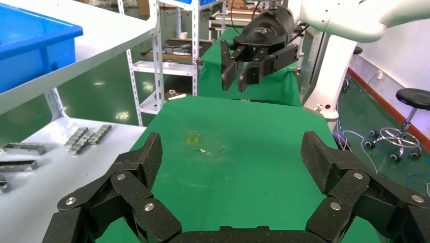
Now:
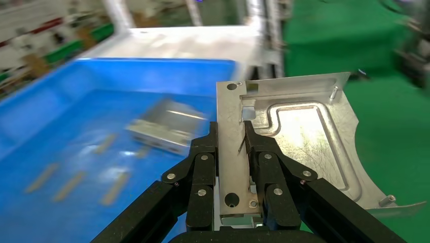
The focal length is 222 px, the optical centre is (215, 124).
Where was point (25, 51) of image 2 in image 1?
out of view
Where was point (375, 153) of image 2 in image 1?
[209, 156]
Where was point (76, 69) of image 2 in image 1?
out of view
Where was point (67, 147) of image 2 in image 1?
out of view
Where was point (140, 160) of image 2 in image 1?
out of view
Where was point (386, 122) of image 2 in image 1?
[229, 133]
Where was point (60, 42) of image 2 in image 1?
out of view
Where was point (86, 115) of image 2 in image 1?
out of view
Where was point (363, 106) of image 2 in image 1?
[218, 119]
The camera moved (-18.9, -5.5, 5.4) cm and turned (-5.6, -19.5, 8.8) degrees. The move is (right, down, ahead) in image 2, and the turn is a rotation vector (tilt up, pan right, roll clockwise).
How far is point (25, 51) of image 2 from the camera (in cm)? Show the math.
In image 1: out of view, so can't triangulate
Depth ≈ 212.9 cm
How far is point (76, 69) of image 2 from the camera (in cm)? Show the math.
In image 1: out of view, so can't triangulate
Depth ≈ 46.9 cm
